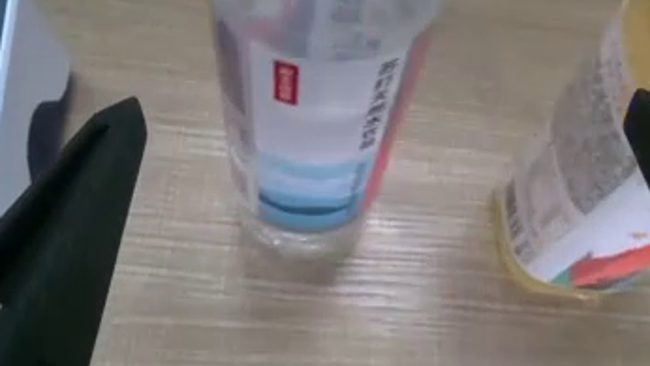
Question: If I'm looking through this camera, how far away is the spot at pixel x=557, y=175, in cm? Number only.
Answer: 21.8

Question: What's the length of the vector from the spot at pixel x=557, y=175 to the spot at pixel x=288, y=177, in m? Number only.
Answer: 0.097

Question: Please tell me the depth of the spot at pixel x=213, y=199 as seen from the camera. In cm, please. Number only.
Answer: 27.4

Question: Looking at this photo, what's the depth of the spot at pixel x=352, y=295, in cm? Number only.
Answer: 26.6

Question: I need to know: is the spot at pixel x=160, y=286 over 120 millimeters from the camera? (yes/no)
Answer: yes

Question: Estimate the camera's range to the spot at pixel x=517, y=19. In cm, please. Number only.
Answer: 34.4

